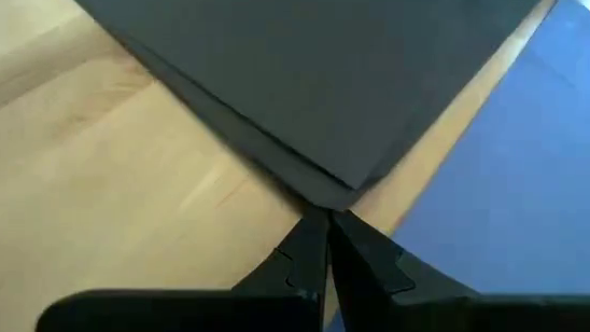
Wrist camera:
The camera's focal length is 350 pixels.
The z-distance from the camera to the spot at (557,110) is 13.8 centimeters.
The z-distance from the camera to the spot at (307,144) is 11.5 centimeters.
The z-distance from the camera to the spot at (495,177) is 12.1 centimeters.
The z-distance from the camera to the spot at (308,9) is 14.3 centimeters.
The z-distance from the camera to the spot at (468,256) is 10.7 centimeters.
